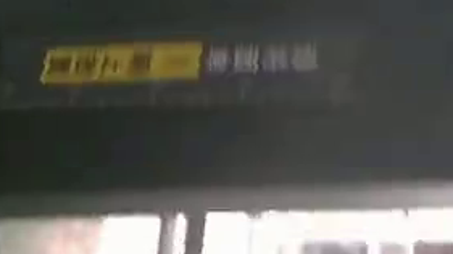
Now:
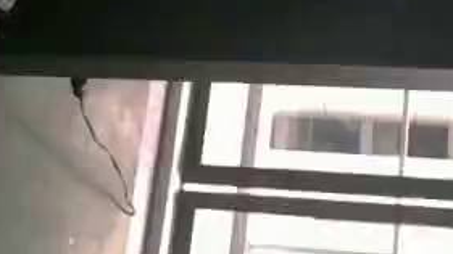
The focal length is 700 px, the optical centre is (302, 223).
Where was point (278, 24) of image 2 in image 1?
[196, 143]
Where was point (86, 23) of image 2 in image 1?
out of view
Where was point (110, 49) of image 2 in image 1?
out of view
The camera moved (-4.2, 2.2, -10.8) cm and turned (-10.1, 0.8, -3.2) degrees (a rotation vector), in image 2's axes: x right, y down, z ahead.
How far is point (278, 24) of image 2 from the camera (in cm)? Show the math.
Match in image 1: (196, 143)
Lens distortion: small
With the camera's turn undone = (196, 143) rotated by (10.1, -0.8, 3.2) degrees = (190, 7)
Parallax in x = 190 - 278 = -88 px
Pixels from centre = 190 - 302 = -112 px
Depth = (focal length × move right - pixels from centre × move ahead) / parallax = (700 × (-4.2) - (-112) × (-10.8)) / (-88) = (-2940 - 1209.6) / (-88) = -4149.6 / (-88) = 47.2 cm
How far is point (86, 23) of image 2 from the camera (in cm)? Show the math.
Match in image 1: out of view, so can't triangulate
Estimated depth ≈ 49.2 cm
